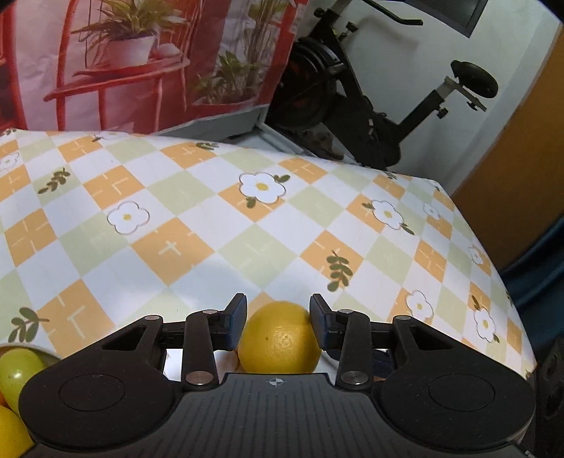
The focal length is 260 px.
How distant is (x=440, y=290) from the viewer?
28.5cm

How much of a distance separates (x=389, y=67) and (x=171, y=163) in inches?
49.72

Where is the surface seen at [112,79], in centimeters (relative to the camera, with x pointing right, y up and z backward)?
(-43.4, 42.1, -50.4)

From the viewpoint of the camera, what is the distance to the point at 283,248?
258mm

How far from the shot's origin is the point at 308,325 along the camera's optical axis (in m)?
0.150

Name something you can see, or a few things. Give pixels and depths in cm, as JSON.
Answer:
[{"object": "exercise bike", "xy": [369, 105], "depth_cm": 85.2}, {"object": "yellow lemon", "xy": [280, 338], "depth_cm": 14.1}, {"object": "flowered tablecloth", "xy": [211, 229], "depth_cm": 24.7}]

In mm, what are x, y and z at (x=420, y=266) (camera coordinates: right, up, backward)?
(184, -36, -301)

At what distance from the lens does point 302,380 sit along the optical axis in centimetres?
6.0

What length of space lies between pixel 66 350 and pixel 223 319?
14.5 centimetres

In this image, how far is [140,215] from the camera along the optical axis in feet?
0.760

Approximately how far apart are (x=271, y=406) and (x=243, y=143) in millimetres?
1258

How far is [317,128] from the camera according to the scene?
131.4 centimetres

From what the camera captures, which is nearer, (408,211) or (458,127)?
(408,211)

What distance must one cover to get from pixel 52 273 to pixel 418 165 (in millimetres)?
1476

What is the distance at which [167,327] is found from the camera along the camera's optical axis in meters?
0.095

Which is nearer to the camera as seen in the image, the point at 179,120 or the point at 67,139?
the point at 67,139

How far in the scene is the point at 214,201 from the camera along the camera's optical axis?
0.887 feet

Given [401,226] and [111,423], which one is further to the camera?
[401,226]
